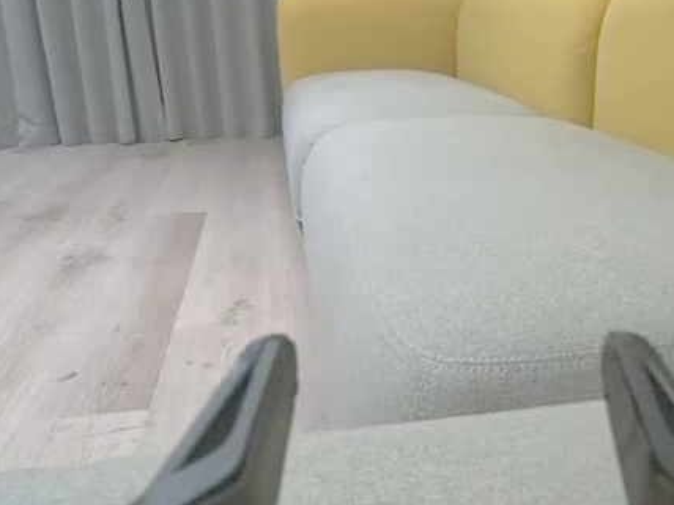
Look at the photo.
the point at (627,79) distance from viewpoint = 1.4 metres
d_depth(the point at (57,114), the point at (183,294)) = 1.9 metres
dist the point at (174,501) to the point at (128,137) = 3.7 metres
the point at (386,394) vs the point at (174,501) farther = the point at (386,394)
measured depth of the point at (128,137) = 3.7 metres
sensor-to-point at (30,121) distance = 3.6 metres
